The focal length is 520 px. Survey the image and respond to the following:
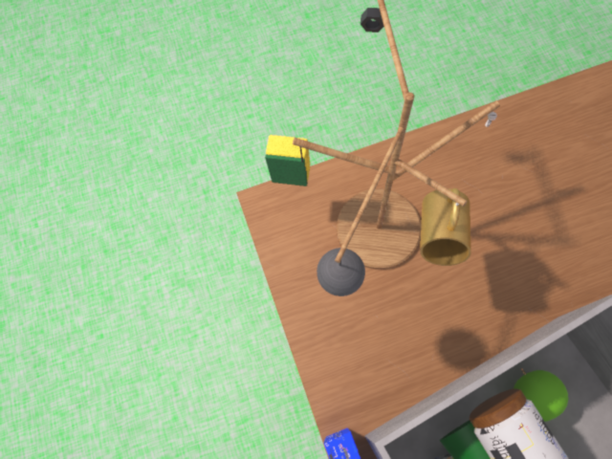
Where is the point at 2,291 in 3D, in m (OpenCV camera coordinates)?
(-1.051, 0.214, 1.813)

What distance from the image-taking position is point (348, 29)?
2.100 meters

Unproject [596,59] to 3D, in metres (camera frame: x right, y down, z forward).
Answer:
(1.105, -0.646, 1.994)

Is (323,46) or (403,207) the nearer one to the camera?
(403,207)

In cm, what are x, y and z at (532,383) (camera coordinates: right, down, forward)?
(33.7, 23.0, 78.1)

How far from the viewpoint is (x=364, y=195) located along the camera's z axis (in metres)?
0.956

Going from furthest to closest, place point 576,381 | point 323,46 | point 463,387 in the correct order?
point 323,46
point 576,381
point 463,387

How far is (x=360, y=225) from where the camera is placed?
93.7 centimetres

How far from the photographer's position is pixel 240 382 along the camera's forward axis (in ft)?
5.482

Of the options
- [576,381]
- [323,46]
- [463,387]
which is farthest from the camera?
[323,46]

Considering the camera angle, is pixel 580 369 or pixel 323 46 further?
pixel 323 46

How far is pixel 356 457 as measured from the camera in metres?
0.663

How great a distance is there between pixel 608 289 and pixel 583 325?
134 millimetres

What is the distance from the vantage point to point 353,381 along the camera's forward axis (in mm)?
864

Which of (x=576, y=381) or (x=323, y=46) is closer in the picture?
(x=576, y=381)

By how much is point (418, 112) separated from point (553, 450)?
58.78 inches

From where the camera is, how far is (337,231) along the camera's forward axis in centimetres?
94.1

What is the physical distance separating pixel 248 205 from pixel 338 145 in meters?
1.015

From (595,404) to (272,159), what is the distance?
2.090 ft

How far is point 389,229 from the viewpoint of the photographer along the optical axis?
0.932 metres

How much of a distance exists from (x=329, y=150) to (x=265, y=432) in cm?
119.6

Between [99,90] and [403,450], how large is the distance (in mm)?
1811

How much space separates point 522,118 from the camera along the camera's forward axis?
1.006 m
